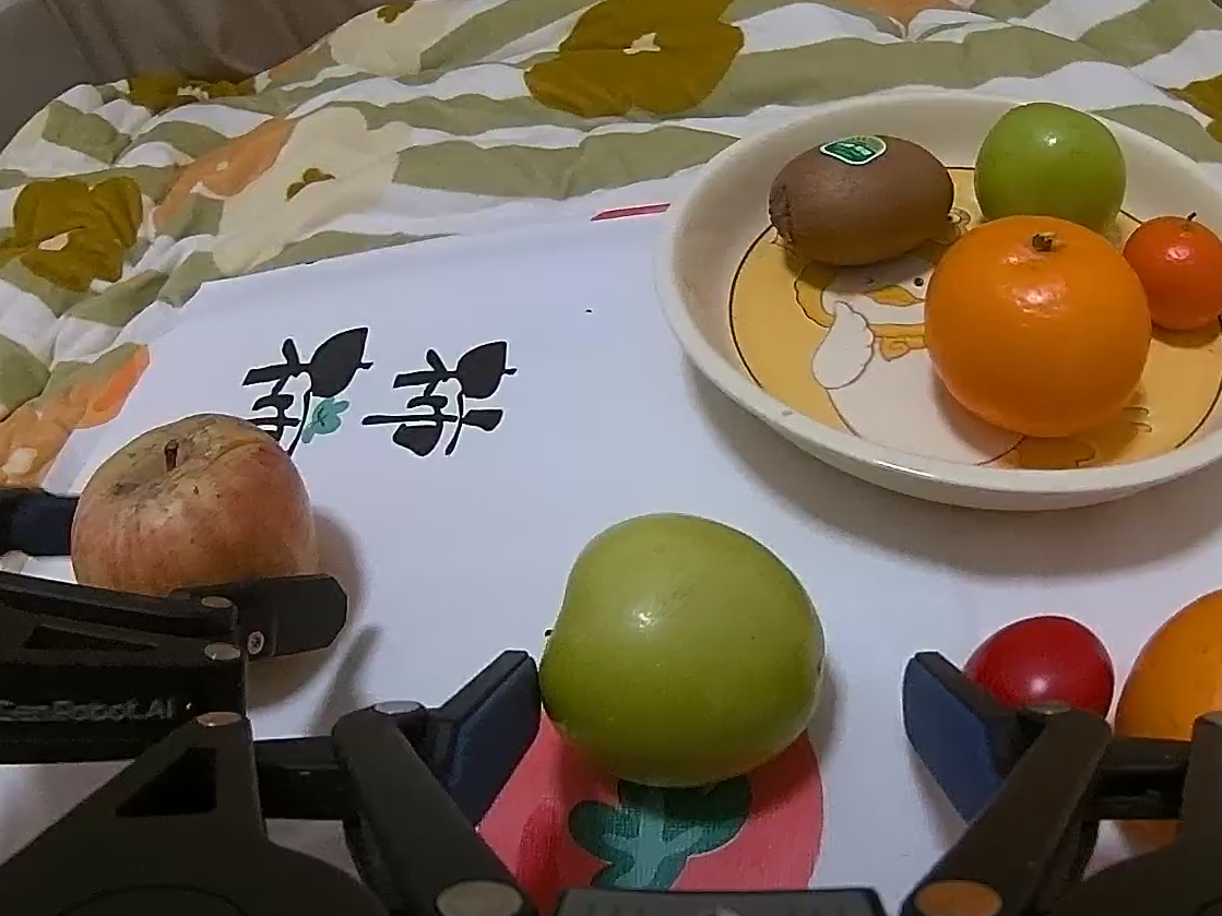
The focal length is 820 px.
Turned upside down by a half turn, would the image show the kiwi in its right half? No
Would a camera move just long enough to touch the kiwi be too short to touch the small green fruit near (681, 667)? No
